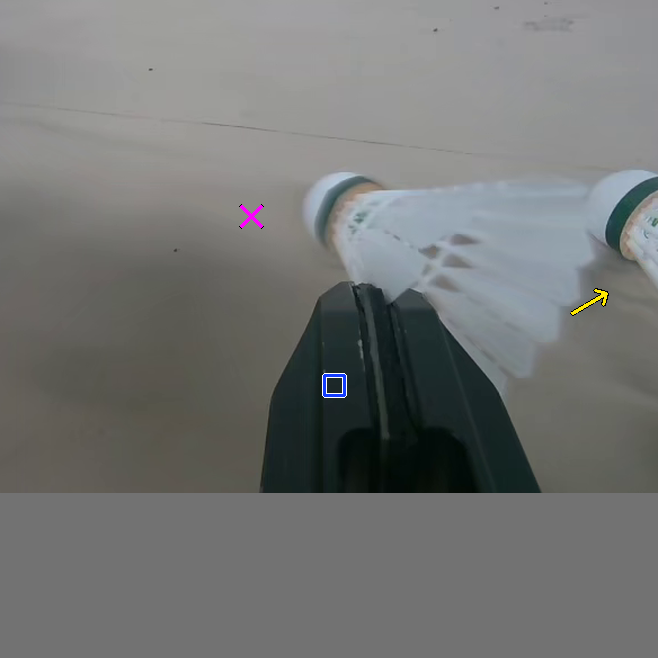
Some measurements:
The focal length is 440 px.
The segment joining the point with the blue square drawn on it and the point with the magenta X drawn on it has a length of 104 mm.
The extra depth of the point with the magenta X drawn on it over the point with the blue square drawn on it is 96 mm.
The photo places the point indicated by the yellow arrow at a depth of 121 mm.
